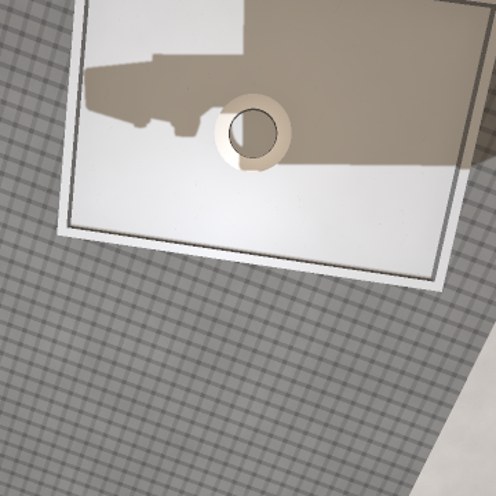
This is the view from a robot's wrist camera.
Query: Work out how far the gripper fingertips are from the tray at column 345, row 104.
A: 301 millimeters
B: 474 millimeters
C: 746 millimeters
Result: A: 301 millimeters
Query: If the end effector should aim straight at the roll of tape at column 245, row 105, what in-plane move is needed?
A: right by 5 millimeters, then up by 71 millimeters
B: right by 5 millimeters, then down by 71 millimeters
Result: A: right by 5 millimeters, then up by 71 millimeters
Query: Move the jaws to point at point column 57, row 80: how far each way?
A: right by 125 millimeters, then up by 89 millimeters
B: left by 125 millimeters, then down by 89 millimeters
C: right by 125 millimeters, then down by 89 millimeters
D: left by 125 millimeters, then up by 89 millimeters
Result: D: left by 125 millimeters, then up by 89 millimeters
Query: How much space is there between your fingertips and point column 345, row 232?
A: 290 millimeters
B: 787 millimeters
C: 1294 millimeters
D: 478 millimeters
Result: A: 290 millimeters
